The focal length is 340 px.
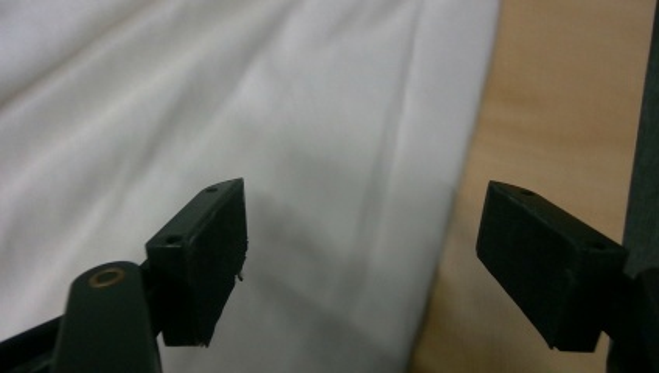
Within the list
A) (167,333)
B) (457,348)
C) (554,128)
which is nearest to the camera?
(167,333)

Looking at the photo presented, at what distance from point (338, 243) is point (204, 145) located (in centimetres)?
6.5

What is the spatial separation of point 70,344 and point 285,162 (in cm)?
9.5

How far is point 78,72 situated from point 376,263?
0.143 meters

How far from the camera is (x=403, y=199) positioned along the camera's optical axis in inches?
5.20

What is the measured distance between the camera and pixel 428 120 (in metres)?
0.148

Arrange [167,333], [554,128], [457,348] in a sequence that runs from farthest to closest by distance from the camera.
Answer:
1. [554,128]
2. [457,348]
3. [167,333]

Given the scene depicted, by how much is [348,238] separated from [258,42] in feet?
0.325

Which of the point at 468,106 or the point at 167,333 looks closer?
the point at 167,333

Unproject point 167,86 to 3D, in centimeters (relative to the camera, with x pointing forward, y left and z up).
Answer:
(13.9, 6.7, 4.1)

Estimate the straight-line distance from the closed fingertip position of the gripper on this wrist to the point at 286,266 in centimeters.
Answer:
3.4

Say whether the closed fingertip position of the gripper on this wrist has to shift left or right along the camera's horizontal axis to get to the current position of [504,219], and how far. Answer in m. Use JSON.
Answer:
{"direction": "right", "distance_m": 0.038}

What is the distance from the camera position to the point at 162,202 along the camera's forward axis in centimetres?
12.5

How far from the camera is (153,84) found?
139 millimetres

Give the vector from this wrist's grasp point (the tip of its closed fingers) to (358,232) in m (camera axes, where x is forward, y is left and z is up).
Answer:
(0.016, -0.002, -0.011)

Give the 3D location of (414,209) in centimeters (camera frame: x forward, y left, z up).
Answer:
(13.2, -3.3, -0.9)

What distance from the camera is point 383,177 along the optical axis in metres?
0.135

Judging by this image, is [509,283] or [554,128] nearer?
[509,283]

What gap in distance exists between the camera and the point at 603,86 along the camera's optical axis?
0.165 m

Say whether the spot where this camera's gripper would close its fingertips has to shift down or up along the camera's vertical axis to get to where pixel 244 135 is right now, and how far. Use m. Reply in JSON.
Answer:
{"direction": "up", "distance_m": 0.027}

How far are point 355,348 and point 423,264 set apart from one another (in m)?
0.039

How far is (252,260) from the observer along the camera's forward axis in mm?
120

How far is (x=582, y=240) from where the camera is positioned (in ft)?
0.223

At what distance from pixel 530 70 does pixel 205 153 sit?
0.520 ft

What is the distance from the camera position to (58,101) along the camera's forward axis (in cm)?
13.1

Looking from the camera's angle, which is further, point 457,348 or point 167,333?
point 457,348

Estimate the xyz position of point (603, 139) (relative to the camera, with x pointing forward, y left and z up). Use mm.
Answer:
(152, -125, 21)
